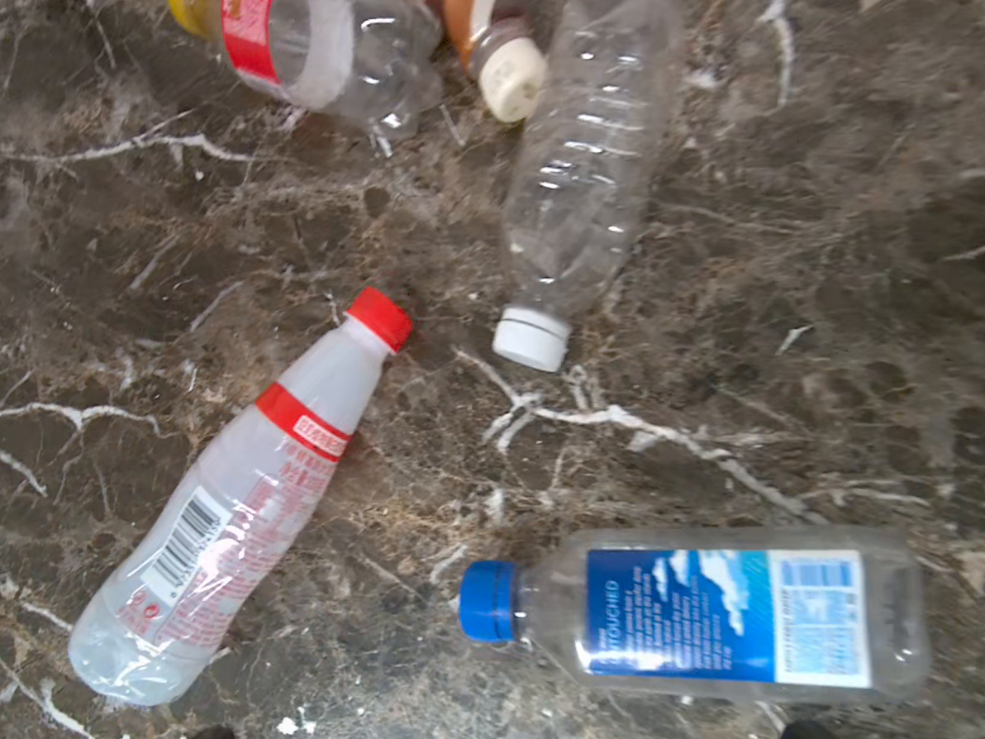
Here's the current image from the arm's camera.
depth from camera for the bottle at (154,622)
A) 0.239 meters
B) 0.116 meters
A
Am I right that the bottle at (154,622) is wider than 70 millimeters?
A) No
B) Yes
A
